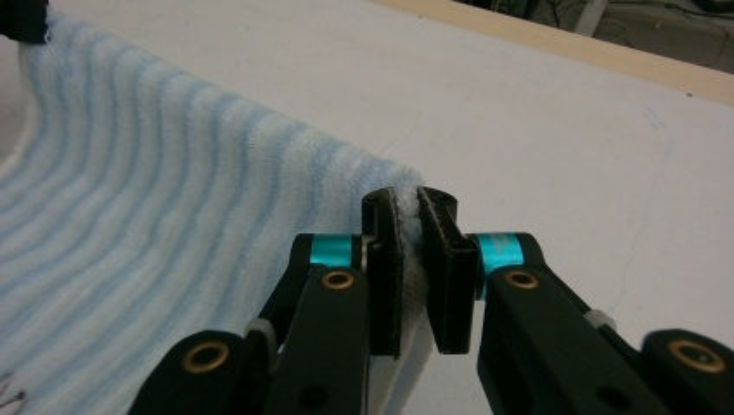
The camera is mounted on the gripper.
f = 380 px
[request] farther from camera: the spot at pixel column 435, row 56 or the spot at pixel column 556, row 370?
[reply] The spot at pixel column 435, row 56.
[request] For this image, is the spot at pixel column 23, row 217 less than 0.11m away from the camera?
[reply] No.
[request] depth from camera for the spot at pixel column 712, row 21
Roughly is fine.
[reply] 1.49m.
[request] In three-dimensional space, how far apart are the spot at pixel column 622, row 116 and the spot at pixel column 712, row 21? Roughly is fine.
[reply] 1.87m.
